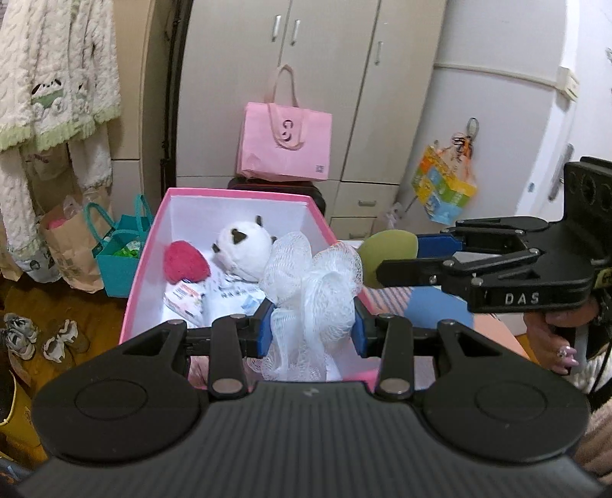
Question: hey which is further back, the pink box at column 237, row 197 or the point at column 401, row 245
Answer: the pink box at column 237, row 197

Question: The point at column 432, row 72 is it farther from camera than the red plush at column 186, row 262? (yes/no)
Answer: yes

Question: need distance the pink box at column 237, row 197 to the point at column 180, row 149
Measure in mm.
Answer: 723 mm

Question: What is the depth value of the panda plush at column 245, row 249 (mm)?
Answer: 360 mm

Question: Estimate how far from the lens the point at column 180, row 149 is. Measure in mm.
Answer: 940 mm

